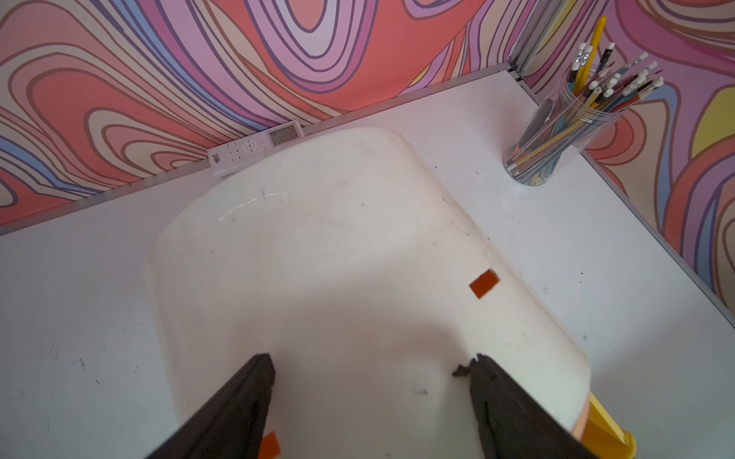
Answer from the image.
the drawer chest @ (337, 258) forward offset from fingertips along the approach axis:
0.04 meters
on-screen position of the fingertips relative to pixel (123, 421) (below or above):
above
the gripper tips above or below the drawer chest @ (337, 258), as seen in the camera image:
below
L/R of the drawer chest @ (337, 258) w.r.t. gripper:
left
